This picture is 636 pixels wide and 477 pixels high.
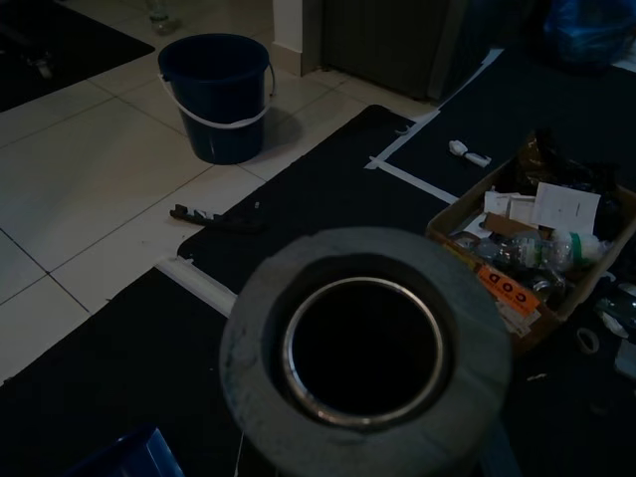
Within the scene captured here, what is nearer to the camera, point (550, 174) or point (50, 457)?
point (50, 457)

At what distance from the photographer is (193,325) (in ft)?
2.891

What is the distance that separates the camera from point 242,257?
1015 millimetres

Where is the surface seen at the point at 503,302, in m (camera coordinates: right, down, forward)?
(0.352, 0.121, 0.770)

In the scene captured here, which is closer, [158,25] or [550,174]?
[550,174]

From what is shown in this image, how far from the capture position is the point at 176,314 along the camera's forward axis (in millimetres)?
899

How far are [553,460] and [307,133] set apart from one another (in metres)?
1.106

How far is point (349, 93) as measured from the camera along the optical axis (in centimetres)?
158.9

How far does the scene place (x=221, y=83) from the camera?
1064mm

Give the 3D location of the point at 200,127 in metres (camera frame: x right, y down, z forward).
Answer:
(-0.342, -0.320, 1.178)

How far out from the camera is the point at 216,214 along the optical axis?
3.613 ft

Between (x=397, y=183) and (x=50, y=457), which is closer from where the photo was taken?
(x=50, y=457)

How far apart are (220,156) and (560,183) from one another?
933 mm

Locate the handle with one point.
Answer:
(363, 343)

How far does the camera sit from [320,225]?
109.1 centimetres

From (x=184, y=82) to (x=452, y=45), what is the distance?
2.869ft

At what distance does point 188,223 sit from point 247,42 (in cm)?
57.3

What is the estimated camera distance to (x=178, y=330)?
87.3 centimetres
